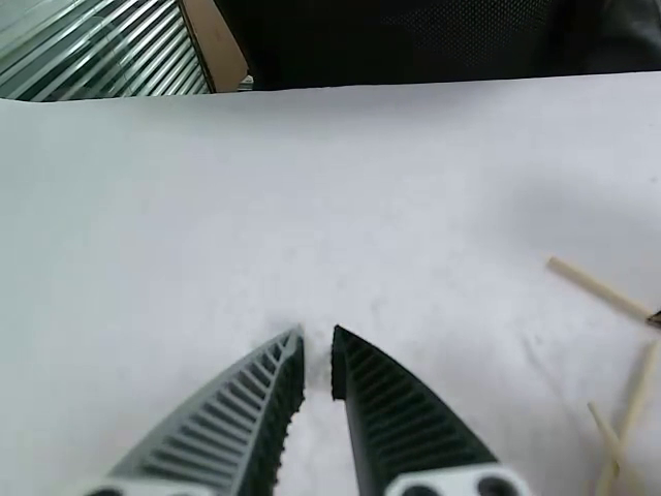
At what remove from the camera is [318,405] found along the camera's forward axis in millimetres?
220

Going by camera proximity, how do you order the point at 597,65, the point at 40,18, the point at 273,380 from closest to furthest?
the point at 273,380
the point at 597,65
the point at 40,18

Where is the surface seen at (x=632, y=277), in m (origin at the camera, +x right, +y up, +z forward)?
(0.160, -0.015, 0.250)

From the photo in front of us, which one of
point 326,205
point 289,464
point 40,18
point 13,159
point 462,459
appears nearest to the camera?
point 462,459

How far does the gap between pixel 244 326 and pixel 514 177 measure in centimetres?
20.8

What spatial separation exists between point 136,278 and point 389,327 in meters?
0.165

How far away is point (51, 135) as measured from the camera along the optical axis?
45.8 centimetres

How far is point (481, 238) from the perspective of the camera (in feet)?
0.934

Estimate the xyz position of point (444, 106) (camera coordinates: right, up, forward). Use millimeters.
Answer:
(97, 123, 405)

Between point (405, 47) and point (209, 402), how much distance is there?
488 millimetres

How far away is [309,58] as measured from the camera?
22.62 inches

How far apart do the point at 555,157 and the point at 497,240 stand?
0.099 metres

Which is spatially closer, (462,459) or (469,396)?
(462,459)

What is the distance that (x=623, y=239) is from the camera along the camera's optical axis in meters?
0.270

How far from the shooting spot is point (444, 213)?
0.305 meters

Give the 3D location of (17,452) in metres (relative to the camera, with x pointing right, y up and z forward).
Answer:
(-0.152, -0.098, 0.224)

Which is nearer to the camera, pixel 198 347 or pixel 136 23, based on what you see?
pixel 198 347

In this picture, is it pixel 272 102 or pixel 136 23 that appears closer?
pixel 272 102

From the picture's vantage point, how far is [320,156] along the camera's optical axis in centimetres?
37.4

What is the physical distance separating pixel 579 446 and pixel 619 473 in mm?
16

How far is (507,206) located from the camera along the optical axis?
0.303 m

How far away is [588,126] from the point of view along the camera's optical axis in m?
0.355

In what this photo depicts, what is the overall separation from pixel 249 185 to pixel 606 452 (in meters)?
0.275
